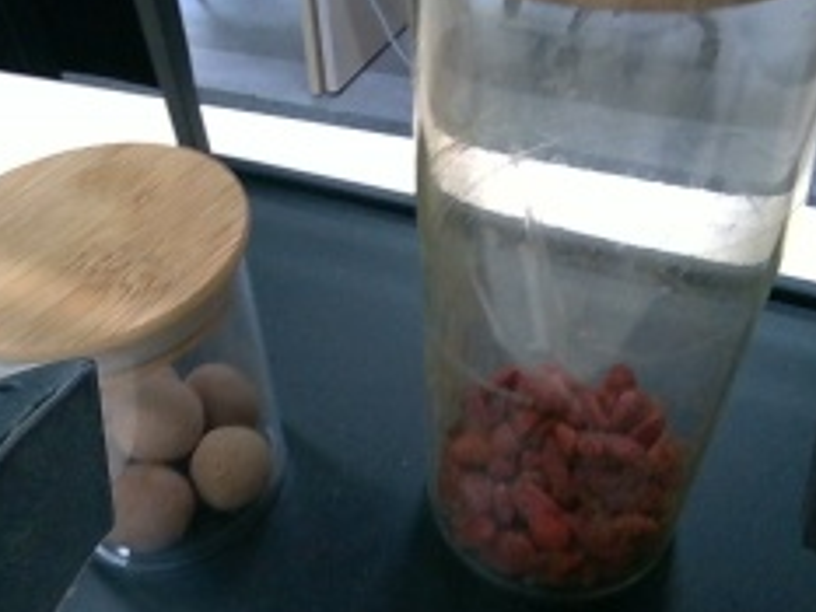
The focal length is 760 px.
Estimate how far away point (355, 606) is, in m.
0.188
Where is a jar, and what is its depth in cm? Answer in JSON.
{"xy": [78, 260], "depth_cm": 14.9}
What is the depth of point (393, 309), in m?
0.263
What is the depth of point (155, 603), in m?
0.191
